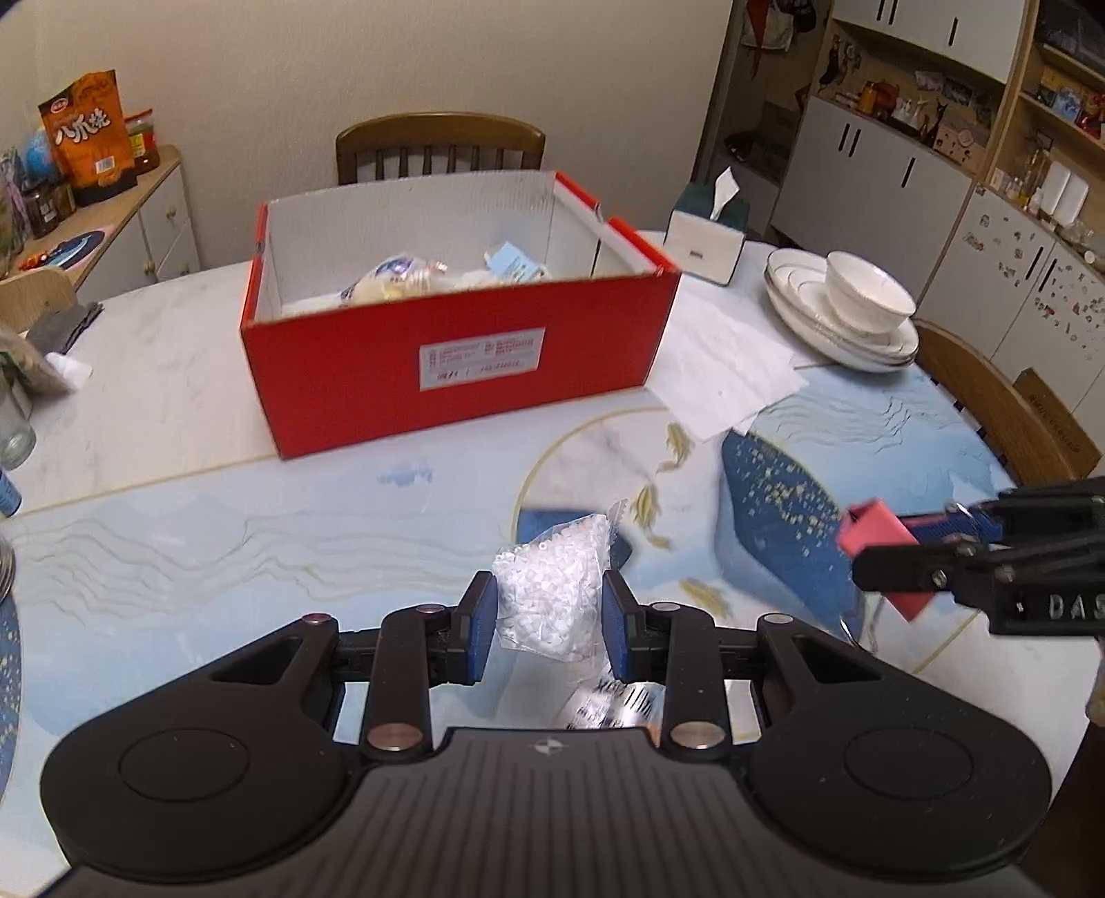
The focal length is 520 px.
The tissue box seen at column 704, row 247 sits 52.8 centimeters from the camera.
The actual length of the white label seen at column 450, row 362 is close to 7.8 centimeters.
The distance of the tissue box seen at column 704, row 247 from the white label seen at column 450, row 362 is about 36.8 centimeters.
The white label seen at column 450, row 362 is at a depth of 31.0 centimeters.
